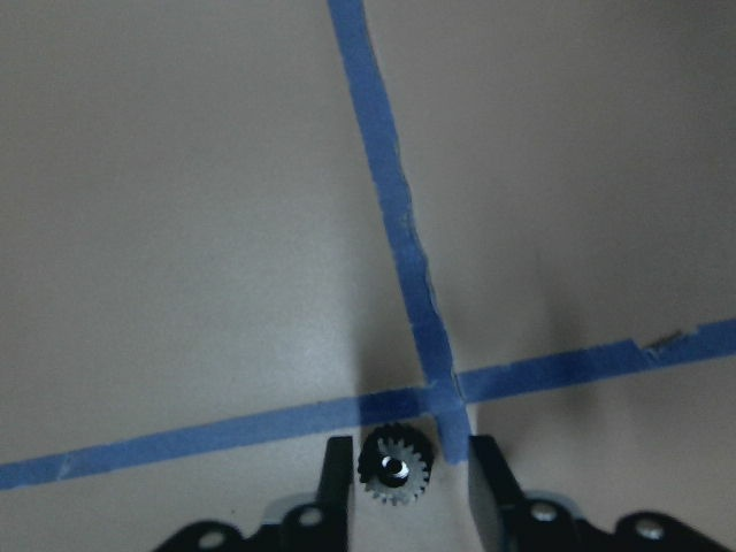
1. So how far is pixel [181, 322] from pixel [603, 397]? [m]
Roughly 0.131 meters.
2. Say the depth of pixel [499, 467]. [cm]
Roughly 13.5 centimeters from the viewpoint.
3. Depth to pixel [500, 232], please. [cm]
Roughly 15.0 centimeters.
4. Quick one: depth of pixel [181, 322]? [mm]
Maybe 173 millimeters.
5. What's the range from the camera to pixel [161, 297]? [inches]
I'd estimate 6.8 inches.
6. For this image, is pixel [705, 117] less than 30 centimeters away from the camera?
yes
